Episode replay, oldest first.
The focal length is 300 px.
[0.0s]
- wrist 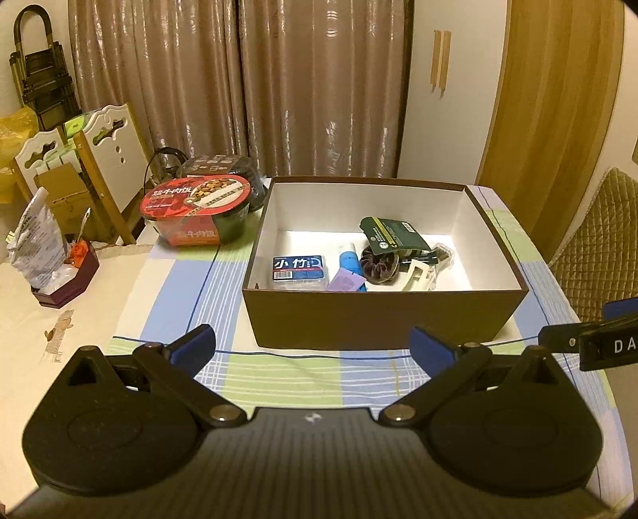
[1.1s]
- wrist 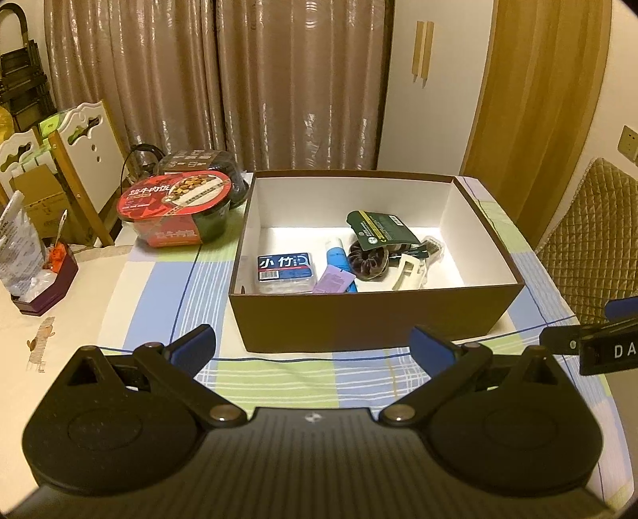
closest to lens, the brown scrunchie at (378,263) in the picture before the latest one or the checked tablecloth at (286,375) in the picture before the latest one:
checked tablecloth
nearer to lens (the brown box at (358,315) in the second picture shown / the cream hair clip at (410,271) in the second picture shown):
brown box
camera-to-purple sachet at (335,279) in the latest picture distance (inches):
16
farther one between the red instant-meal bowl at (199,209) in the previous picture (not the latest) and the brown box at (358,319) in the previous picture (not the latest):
red instant-meal bowl
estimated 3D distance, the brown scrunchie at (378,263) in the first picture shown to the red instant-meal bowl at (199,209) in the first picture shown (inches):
12
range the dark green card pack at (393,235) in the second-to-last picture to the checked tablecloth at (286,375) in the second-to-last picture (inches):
11
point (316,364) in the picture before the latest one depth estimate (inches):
14
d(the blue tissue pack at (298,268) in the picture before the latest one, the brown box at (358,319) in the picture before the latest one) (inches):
6
